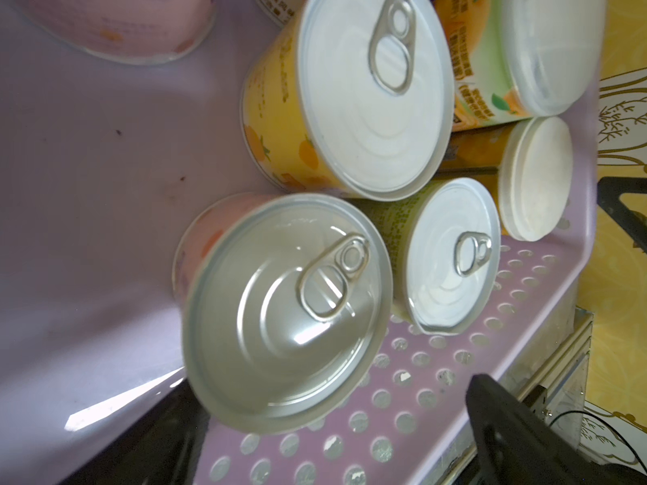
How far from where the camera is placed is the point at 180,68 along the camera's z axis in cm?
11.4

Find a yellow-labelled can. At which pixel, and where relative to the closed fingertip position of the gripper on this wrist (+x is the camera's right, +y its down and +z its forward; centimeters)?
(449,256), offset (5.7, -4.2, 3.2)

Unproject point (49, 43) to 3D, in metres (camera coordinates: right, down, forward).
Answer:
(-0.094, -0.064, 0.095)

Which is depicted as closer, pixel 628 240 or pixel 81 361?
pixel 81 361

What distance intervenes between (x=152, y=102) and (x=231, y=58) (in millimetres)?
39

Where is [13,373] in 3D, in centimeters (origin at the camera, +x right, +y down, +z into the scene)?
(-11.3, 4.5, 10.5)

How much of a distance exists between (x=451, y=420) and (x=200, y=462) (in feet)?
0.354

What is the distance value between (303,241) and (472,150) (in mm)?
119

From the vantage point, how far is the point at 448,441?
108mm

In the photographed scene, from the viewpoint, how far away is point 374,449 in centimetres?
11.1

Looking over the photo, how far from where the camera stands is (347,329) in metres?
0.102

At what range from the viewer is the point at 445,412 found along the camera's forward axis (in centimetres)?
11.5

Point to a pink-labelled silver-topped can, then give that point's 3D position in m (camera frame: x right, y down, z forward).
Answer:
[284,311], at (-0.012, 0.020, 0.088)

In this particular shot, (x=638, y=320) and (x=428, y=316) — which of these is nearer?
(x=428, y=316)

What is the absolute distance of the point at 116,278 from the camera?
0.115 meters

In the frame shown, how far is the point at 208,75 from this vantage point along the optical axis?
0.393ft

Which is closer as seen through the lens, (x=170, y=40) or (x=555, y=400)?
(x=170, y=40)

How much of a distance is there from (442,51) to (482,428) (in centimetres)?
13.0

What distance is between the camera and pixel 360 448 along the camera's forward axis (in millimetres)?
113
